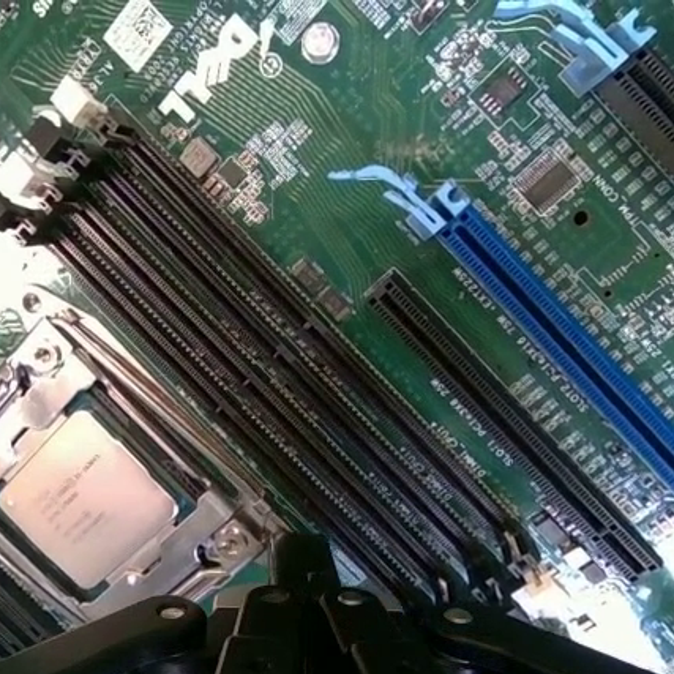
The cpu has a width of 4.0 centimeters.
Comparing the green motherboard with the cpu, the object at greater depth is the cpu.
